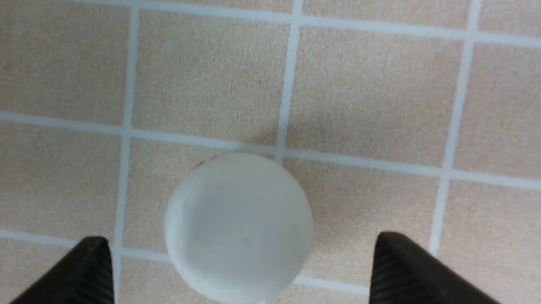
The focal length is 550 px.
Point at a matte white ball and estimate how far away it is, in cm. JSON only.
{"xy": [240, 222], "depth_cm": 12.6}
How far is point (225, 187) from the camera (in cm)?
13.0
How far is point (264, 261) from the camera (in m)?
0.127
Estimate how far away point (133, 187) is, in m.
0.167
